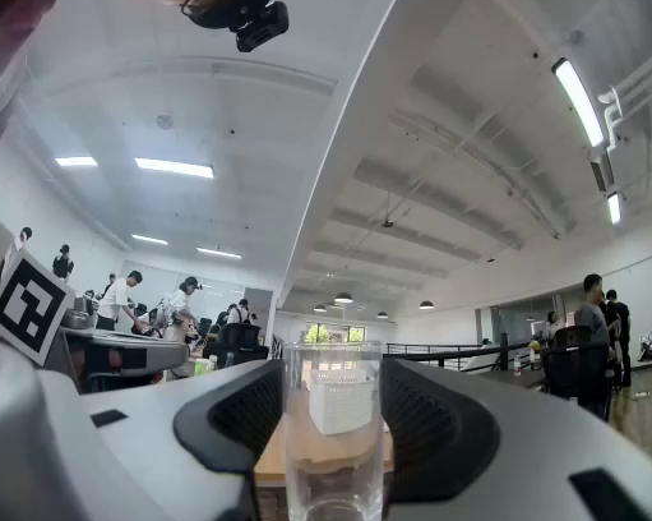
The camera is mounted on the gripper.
The distance from the camera to the spot at (190, 151) is 2.7 m.
The distance from the camera to the spot at (416, 110) is 1.7 m.
The distance from the camera to the spot at (317, 123) is 2.3 m.
